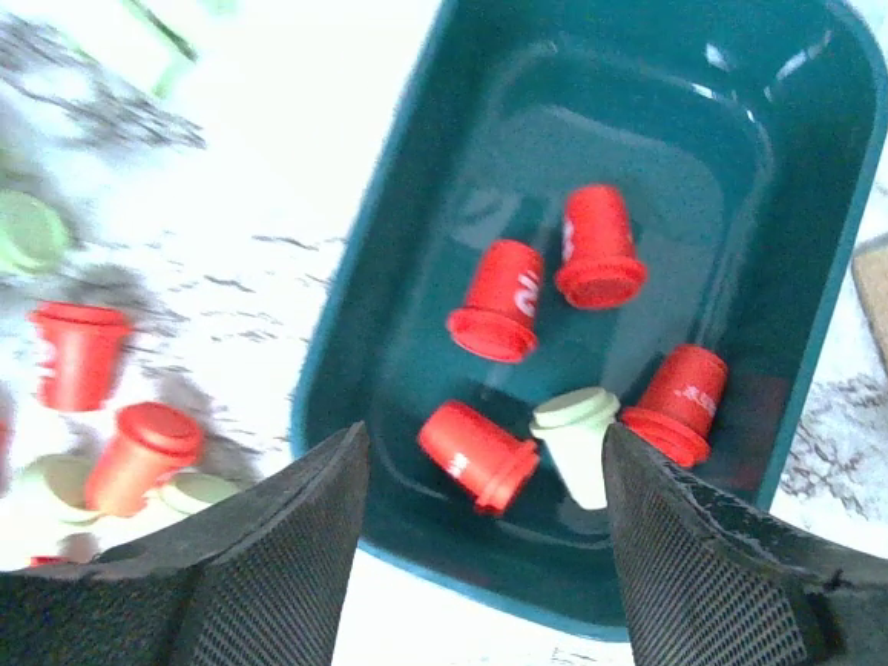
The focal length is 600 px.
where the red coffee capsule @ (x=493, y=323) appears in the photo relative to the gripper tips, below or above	above
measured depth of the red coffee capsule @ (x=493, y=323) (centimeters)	23.3
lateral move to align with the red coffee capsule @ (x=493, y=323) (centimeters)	right 0.5
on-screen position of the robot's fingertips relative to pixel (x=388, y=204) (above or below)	below
